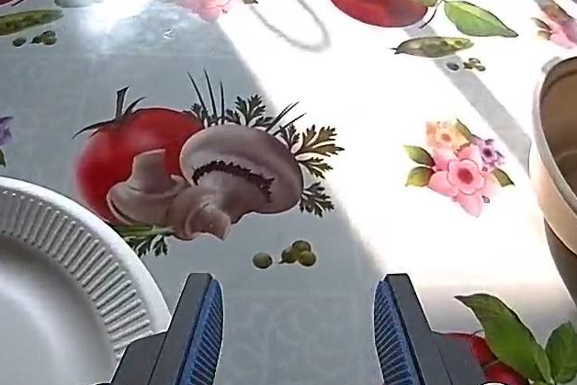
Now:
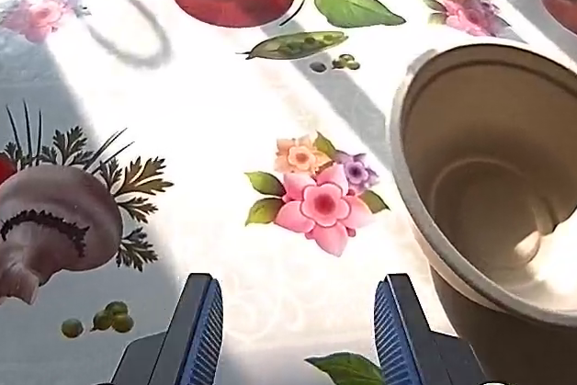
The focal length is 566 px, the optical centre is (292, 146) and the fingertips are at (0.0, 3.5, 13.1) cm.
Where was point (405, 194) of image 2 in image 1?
[547, 166]
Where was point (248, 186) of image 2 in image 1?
[405, 155]
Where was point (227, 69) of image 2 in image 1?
[380, 60]
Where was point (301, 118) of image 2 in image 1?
[446, 106]
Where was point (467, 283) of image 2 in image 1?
out of view
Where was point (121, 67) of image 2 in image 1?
[290, 49]
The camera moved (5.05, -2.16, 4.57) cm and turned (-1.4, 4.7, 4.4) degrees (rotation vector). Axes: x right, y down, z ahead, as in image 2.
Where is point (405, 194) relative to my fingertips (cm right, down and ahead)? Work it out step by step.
Same point in image 1: (547, 166)
Lens distortion: too large to triangulate
Depth by eye ≈ 17.7 cm
Right of the camera = (x − centre x) × depth / focal length = (405 − 292) × 17.7 / 566 = 3.5 cm
Down from the camera = (y − centre y) × depth / focal length = (194 − 146) × 17.7 / 566 = 1.5 cm
From the fingertips = (right, down, depth) − fingertips = (3.5, 1.5, 17.7) − (0.0, 3.5, 13.1) = (3.5, -2.0, 4.6) cm
Between the fingers? no
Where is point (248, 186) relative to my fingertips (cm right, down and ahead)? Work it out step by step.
Same point in image 1: (405, 155)
Lens distortion: small
Without the rotation = (405, 155) rotated by (1.4, -4.7, -4.4) degrees = (357, 134)
Shift in x = 357 − 248 = 109 px
Pixels from centre = 357 − 292 = 65 px
Depth = (focal length × move right − pixels from centre × move ahead) / shift = (566 × 5.05 − 65 × 4.57) / 109 = (2858.3 − 297.05) / 109 = 2561.25 / 109 = 23.5 cm
Right of the camera = (x − centre x) × depth / focal length = (248 − 292) × 23.5 / 566 = -1.8 cm
Down from the camera = (y − centre y) × depth / focal length = (186 − 146) × 23.5 / 566 = 1.7 cm
From the fingertips = (right, down, depth) − fingertips = (-1.8, 1.7, 23.5) − (0.0, 3.5, 13.1) = (-1.8, -1.8, 10.4) cm
Between the fingers? no
